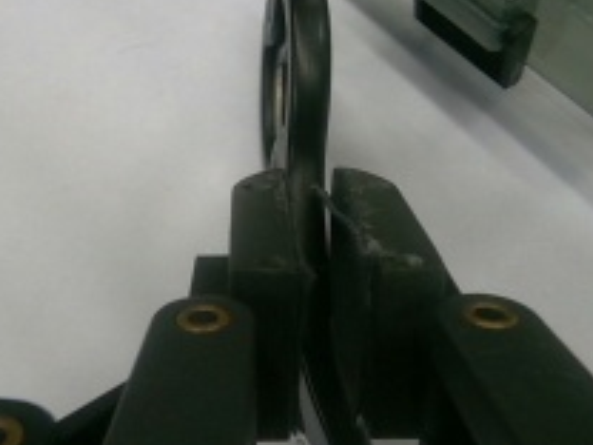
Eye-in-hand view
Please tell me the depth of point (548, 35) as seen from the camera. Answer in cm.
Maybe 11.8 centimeters.
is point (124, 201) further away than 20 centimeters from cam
no
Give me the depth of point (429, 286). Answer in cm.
That's 7.8 centimeters.
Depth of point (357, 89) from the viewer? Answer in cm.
14.4 centimeters, roughly.
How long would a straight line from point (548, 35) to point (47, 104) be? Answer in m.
That's roughly 0.120 meters.
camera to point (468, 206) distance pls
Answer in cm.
It's about 13.3 centimeters away.
